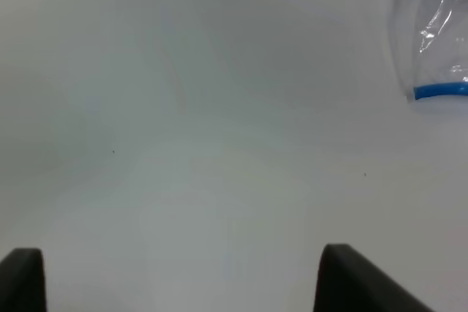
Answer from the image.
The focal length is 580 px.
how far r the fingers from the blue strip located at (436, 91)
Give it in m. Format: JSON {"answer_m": 0.386}
